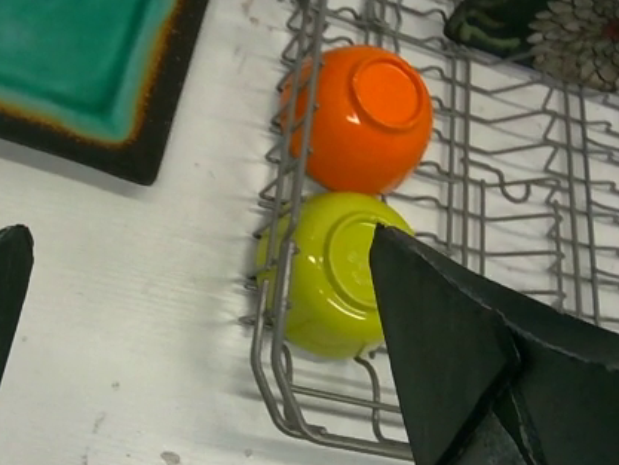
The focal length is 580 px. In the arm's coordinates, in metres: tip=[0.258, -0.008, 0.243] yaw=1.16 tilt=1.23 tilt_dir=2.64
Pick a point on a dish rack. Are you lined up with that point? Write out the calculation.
Dish rack: at (552, 187)
Spot straight below the gripper: (119, 349)
Error right in the picture ~ 0.349 m
Error up in the picture ~ 0.136 m
Picture right, in the arm's axes = (cos(yaw), sin(yaw)) = (cos(1.16), sin(1.16)) = (0.399, 0.917)
Picture up, in the arm's axes = (-sin(yaw), cos(yaw)) = (-0.917, 0.399)
Move = error right * picture right + error up * picture up = 0.349 * (0.399, 0.917) + 0.136 * (-0.917, 0.399) = (0.015, 0.374) m
Target = tip + move = (0.258, -0.008) + (0.015, 0.374) = (0.273, 0.366) m
Distance to move = sqrt(0.015**2 + 0.374**2) = 0.374 m
Lined up (within 0.02 m)? 0.374 >= 0.02, so no
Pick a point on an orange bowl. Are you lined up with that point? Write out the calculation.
Orange bowl: at (371, 131)
Spot straight below the gripper: (119, 349)
Error right in the picture ~ 0.152 m
Error up in the picture ~ 0.137 m
Picture right, in the arm's axes = (cos(yaw), sin(yaw)) = (cos(1.16), sin(1.16)) = (0.399, 0.917)
Picture up, in the arm's axes = (-sin(yaw), cos(yaw)) = (-0.917, 0.399)
Move = error right * picture right + error up * picture up = 0.152 * (0.399, 0.917) + 0.137 * (-0.917, 0.399) = (-0.065, 0.194) m
Target = tip + move = (0.258, -0.008) + (-0.065, 0.194) = (0.193, 0.186) m
Distance to move = sqrt((-0.065)**2 + 0.194**2) = 0.205 m
Lined up (within 0.02 m)? 0.205 >= 0.02, so no
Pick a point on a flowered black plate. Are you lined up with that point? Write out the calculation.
Flowered black plate: at (590, 2)
Spot straight below the gripper: (119, 349)
Error right in the picture ~ 0.335 m
Error up in the picture ~ 0.256 m
Picture right, in the arm's axes = (cos(yaw), sin(yaw)) = (cos(1.16), sin(1.16)) = (0.399, 0.917)
Picture up, in the arm's axes = (-sin(yaw), cos(yaw)) = (-0.917, 0.399)
Move = error right * picture right + error up * picture up = 0.335 * (0.399, 0.917) + 0.256 * (-0.917, 0.399) = (-0.101, 0.409) m
Target = tip + move = (0.258, -0.008) + (-0.101, 0.409) = (0.157, 0.401) m
Distance to move = sqrt((-0.101)**2 + 0.409**2) = 0.421 m
Lined up (within 0.02 m)? 0.421 >= 0.02, so no
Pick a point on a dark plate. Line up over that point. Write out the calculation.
Dark plate: at (34, 9)
Spot straight below the gripper: (119, 349)
Error right in the picture ~ -0.075 m
Error up in the picture ~ 0.226 m
Picture right, in the arm's axes = (cos(yaw), sin(yaw)) = (cos(1.16), sin(1.16)) = (0.399, 0.917)
Picture up, in the arm's axes = (-sin(yaw), cos(yaw)) = (-0.917, 0.399)
Move = error right * picture right + error up * picture up = -0.075 * (0.399, 0.917) + 0.226 * (-0.917, 0.399) = (-0.237, 0.021) m
Target = tip + move = (0.258, -0.008) + (-0.237, 0.021) = (0.021, 0.013) m
Distance to move = sqrt((-0.237)**2 + 0.021**2) = 0.238 m
Lined up before the move (within 0.02 m)? 0.238 >= 0.02, so no
